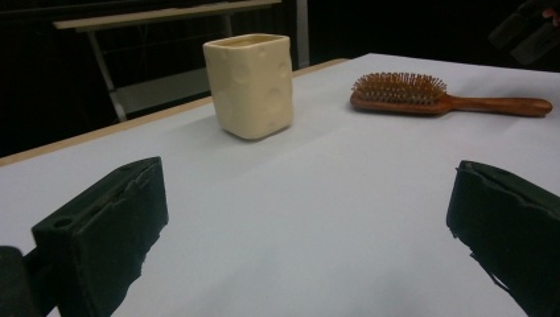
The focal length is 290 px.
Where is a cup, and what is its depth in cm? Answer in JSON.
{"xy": [247, 58], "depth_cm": 29.9}
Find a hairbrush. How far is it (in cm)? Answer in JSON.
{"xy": [407, 93], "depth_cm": 37.0}
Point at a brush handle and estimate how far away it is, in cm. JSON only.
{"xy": [527, 107], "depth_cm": 34.8}
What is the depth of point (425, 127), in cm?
35.2
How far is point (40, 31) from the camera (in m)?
1.283
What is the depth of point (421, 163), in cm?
28.4
